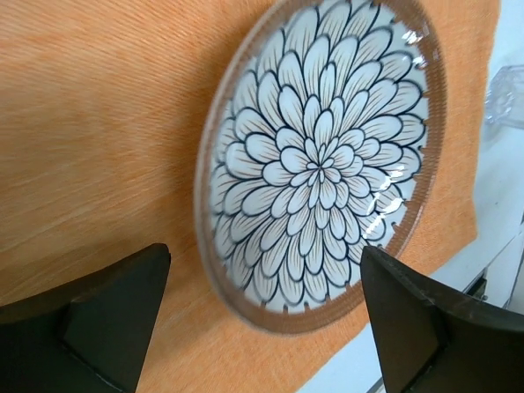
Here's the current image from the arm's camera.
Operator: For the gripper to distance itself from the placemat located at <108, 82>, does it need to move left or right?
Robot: right
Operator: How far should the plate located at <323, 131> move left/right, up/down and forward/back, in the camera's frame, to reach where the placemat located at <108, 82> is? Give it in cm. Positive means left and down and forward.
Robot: 9.6, -0.1, -7.9
